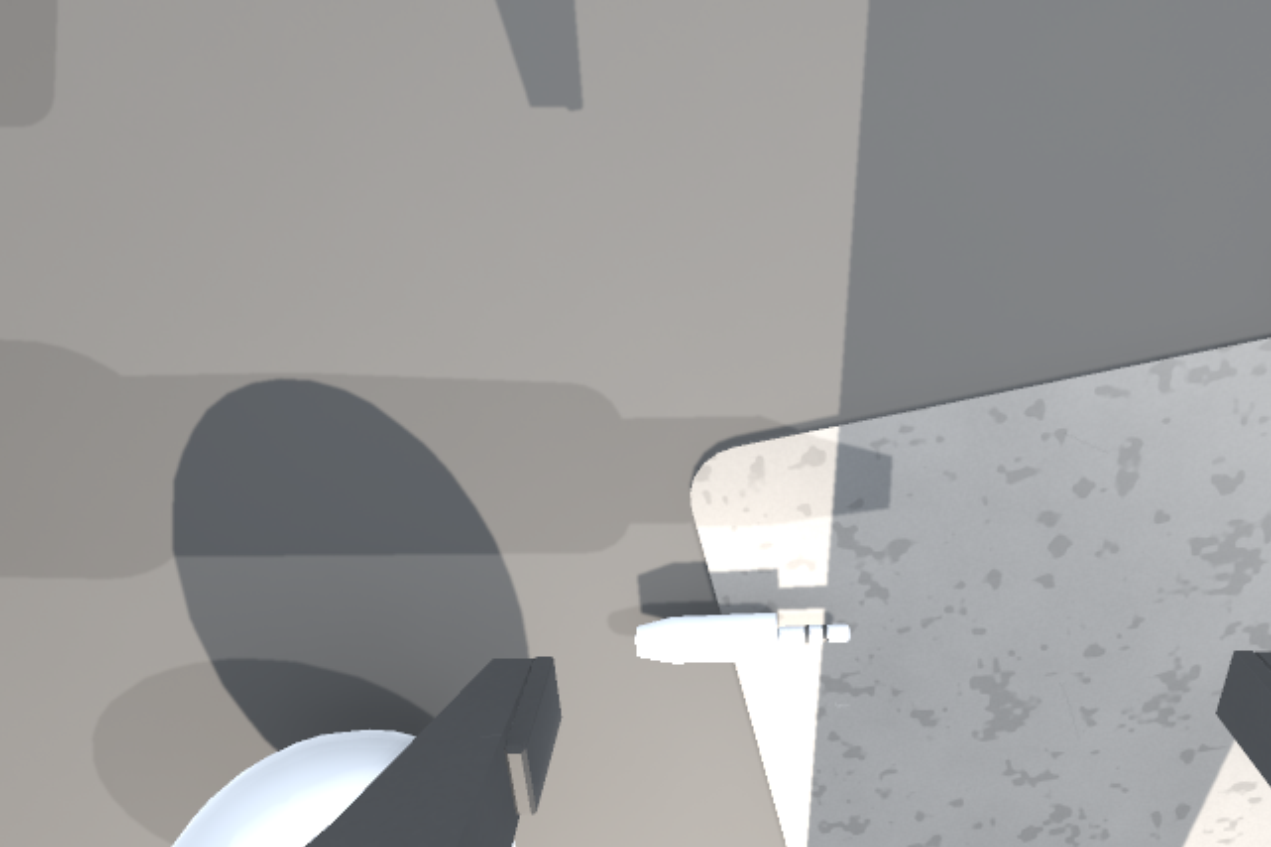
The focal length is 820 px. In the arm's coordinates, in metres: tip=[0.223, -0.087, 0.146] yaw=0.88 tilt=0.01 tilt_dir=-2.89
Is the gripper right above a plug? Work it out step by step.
Plug: at (728, 637)
Spot straight below the gripper: (840, 493)
Gap right in the image ~ -0.022 m
Gap up in the image ~ -0.027 m
Image right, in the arm's axes = (cos(yaw), sin(yaw)) = (cos(0.88), sin(0.88)) = (0.637, 0.771)
Image up, in the arm's axes = (-sin(yaw), cos(yaw)) = (-0.771, 0.637)
Move = gap right * image right + gap up * image up = -0.022 * (0.637, 0.771) + (-0.027) * (-0.771, 0.637) = (0.007, -0.034) m
New position = tip + move = (0.223, -0.087) + (0.007, -0.034) = (0.230, -0.121) m
Distance to move = sqrt(0.007**2 + (-0.034)**2) = 0.035 m
Lined up (within 0.02 m)? 0.035 >= 0.02, so no
